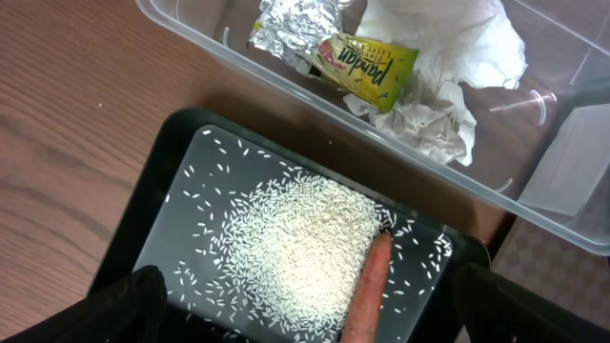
How far off is the carrot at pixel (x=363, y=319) from the hand's fingertips, in cm? Say it as you would aloud.

Eighteen centimetres.

how far ahead along the gripper direction is the black tray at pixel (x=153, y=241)
Use cm. Say it as you would aloud.

Fourteen centimetres.

For the next grasp on the black tray, shift left or shift right?

Left.

